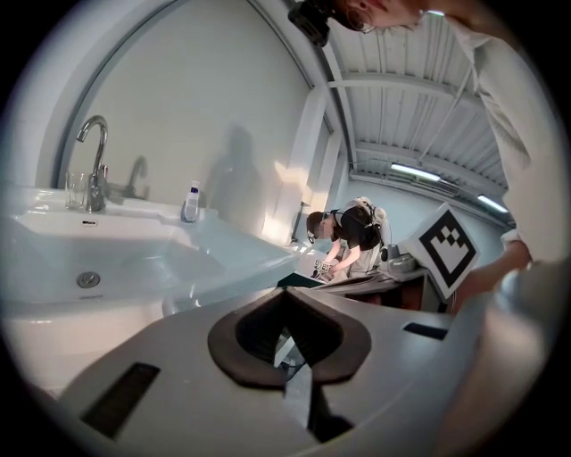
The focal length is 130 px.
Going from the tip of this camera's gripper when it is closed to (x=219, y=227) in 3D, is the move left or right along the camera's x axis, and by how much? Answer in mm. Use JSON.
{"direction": "left", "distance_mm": 257}

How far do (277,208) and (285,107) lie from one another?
0.960 meters

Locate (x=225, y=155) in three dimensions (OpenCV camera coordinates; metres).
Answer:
(-0.353, -0.413, 0.707)

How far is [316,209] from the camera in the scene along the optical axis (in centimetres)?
211.6

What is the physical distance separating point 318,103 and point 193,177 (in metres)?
1.510

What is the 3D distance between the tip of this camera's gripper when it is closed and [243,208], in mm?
925

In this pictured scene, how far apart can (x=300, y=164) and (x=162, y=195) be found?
1139 mm

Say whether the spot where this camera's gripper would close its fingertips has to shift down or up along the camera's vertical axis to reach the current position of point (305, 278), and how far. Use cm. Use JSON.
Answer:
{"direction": "down", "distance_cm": 15.5}

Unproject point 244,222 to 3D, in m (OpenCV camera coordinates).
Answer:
(-0.315, -0.020, 1.010)

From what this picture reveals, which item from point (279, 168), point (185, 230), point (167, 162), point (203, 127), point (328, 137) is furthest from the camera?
point (328, 137)

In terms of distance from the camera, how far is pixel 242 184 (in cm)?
88.8

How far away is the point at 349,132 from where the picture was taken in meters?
2.016

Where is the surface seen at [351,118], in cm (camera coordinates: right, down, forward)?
(103.6, -167.8, 164.7)

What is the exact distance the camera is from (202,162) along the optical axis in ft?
1.992

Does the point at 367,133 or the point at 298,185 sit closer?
the point at 298,185

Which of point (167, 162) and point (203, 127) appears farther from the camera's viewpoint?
point (203, 127)

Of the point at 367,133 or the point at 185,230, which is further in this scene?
the point at 367,133

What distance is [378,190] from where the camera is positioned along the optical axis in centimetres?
332.7

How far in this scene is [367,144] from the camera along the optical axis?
2.335 metres

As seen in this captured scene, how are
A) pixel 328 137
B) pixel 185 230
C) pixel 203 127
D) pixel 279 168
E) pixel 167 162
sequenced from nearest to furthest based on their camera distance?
pixel 185 230, pixel 167 162, pixel 203 127, pixel 279 168, pixel 328 137

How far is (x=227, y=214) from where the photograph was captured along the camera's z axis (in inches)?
33.81

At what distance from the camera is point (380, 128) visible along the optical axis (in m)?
1.768

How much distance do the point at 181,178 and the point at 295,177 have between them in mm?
978

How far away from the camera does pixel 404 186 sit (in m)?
2.816

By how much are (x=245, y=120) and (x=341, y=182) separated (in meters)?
2.570

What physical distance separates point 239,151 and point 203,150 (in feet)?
0.812

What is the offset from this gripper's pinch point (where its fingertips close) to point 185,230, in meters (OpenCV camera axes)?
(-0.328, -0.036, 0.264)
